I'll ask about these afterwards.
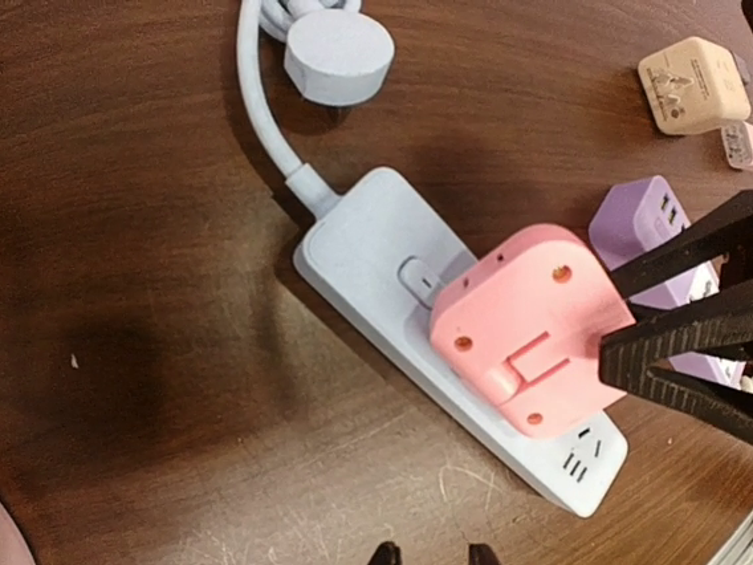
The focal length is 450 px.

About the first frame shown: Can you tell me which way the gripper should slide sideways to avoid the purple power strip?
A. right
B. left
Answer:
B.
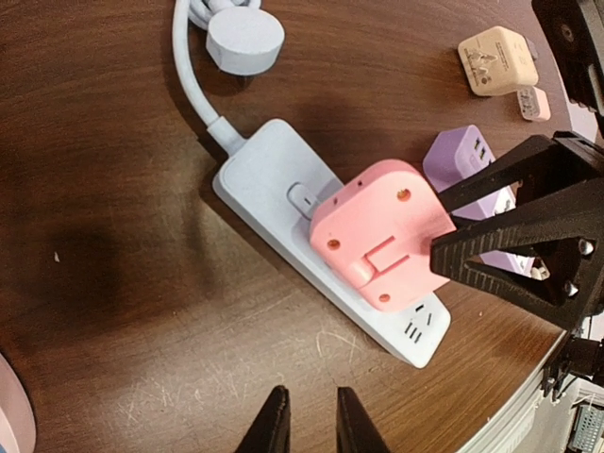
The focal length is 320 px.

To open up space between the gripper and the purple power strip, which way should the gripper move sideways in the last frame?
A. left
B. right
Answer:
A.
